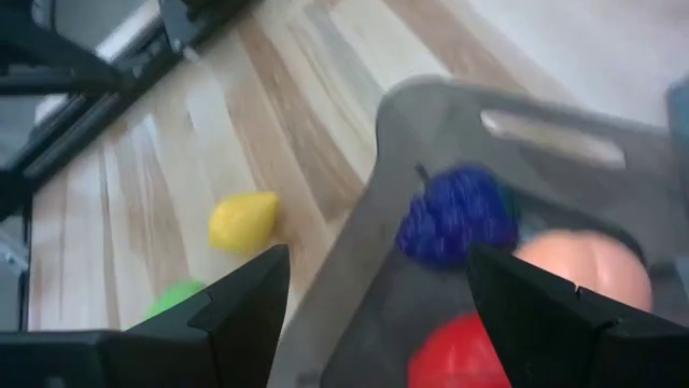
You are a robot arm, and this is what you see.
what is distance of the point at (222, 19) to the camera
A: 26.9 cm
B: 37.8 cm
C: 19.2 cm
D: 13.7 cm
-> B
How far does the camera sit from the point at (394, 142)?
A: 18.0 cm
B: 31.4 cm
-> A
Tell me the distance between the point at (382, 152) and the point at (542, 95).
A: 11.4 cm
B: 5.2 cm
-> A
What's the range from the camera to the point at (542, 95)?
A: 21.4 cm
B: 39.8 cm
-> A
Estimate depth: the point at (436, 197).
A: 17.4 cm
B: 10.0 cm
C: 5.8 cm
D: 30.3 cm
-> A
